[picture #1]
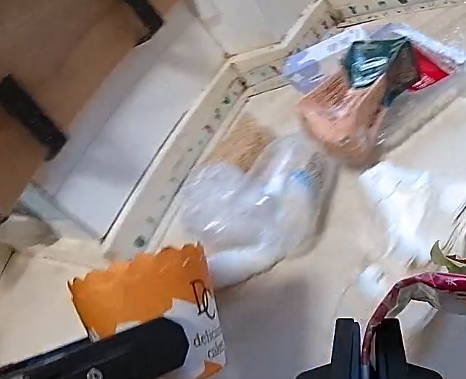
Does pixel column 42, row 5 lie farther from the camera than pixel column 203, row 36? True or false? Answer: false
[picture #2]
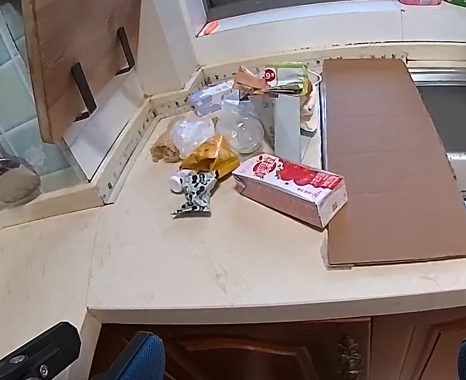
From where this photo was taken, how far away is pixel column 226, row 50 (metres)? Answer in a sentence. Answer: The distance from the camera to pixel column 226, row 50 is 0.718 m.
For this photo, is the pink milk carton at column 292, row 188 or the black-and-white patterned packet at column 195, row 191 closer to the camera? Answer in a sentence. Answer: Weighing the pink milk carton at column 292, row 188 against the black-and-white patterned packet at column 195, row 191 for camera distance, the nearer is the pink milk carton.
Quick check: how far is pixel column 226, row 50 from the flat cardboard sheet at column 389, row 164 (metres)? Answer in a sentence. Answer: The direct distance between pixel column 226, row 50 and the flat cardboard sheet at column 389, row 164 works out to 0.444 m.
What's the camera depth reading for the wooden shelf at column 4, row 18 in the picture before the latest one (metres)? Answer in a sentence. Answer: From where the picture was taken, the wooden shelf at column 4, row 18 in the picture before the latest one is about 0.285 m away.
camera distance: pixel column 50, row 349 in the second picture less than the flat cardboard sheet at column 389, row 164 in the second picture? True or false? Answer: true
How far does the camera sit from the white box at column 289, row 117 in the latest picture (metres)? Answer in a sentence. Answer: From the lens, the white box at column 289, row 117 in the latest picture is about 0.447 m away.
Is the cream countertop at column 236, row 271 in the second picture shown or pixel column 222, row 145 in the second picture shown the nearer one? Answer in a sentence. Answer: When the cream countertop at column 236, row 271 in the second picture shown and pixel column 222, row 145 in the second picture shown are compared by distance to the camera, the closer is the cream countertop at column 236, row 271 in the second picture shown.
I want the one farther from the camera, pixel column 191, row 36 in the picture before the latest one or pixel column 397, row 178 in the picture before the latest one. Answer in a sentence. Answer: When pixel column 191, row 36 in the picture before the latest one and pixel column 397, row 178 in the picture before the latest one are compared by camera distance, the farther is pixel column 191, row 36 in the picture before the latest one.
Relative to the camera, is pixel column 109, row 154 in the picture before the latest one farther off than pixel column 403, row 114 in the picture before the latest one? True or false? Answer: true
